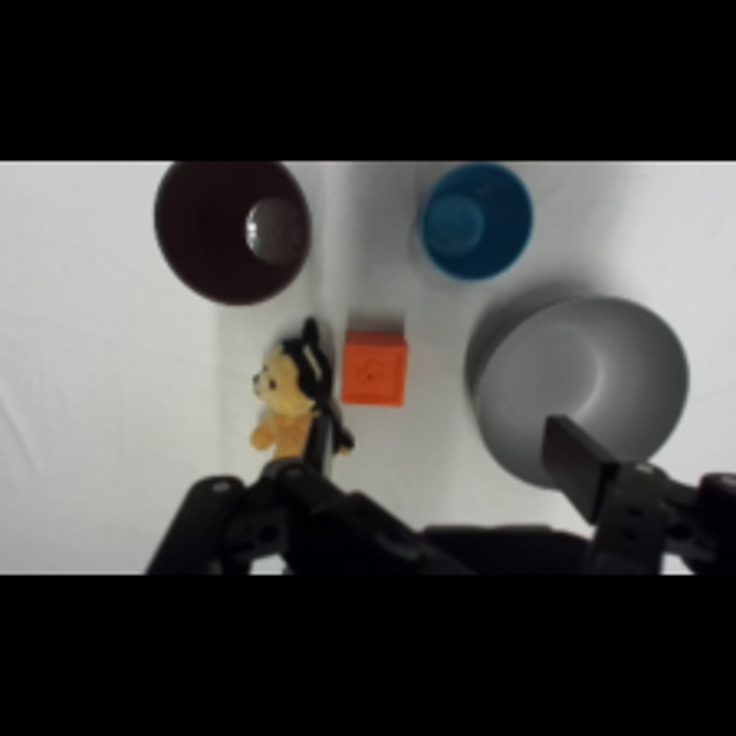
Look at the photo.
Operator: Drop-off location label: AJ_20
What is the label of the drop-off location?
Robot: AJ_20
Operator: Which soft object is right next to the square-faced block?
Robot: The plush toy
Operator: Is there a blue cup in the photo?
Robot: Yes, there is one.
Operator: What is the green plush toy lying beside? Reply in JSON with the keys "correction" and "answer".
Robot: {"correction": "The plush toy is tan and black, not green.", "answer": "an orange block"}
Operator: The grey bowl at (579,389) is how far from the camera (centimetres)? No need to be exact.
Robot: 39
